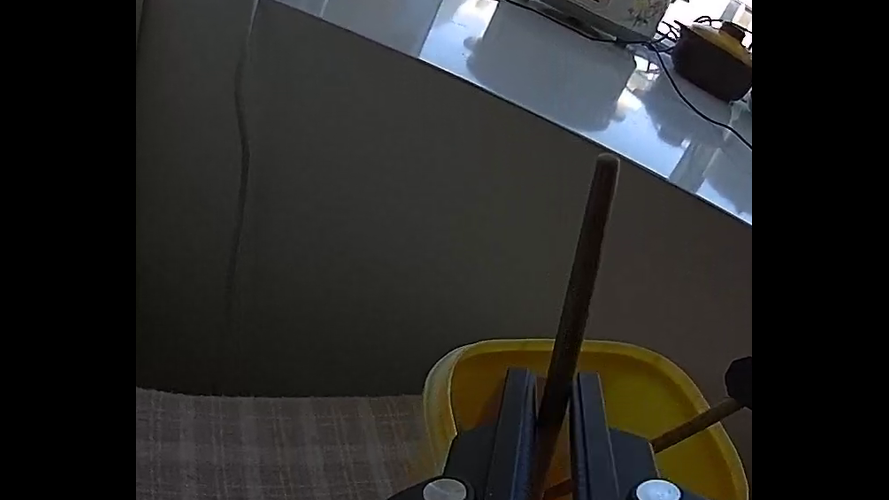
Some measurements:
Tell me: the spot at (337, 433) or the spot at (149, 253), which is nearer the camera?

the spot at (337, 433)

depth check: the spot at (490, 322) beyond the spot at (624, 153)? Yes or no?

yes

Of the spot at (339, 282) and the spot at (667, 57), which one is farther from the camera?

the spot at (667, 57)

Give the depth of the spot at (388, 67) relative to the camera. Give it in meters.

approximately 0.355 metres

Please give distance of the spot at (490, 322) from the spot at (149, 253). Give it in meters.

approximately 0.353 metres

